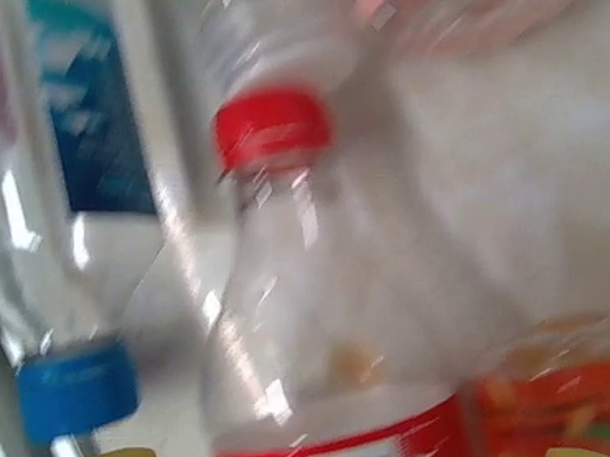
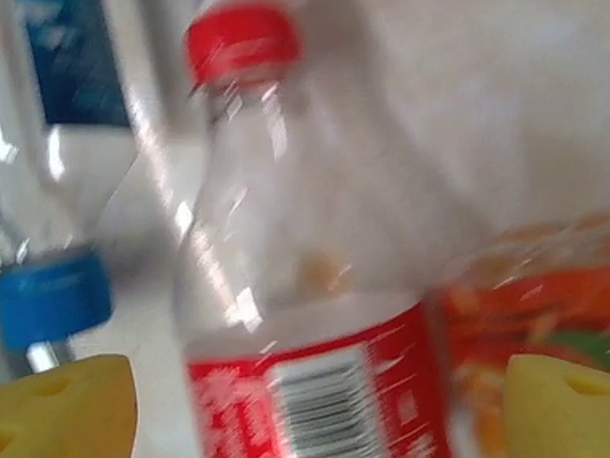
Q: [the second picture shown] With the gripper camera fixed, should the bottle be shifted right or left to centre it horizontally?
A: Right.
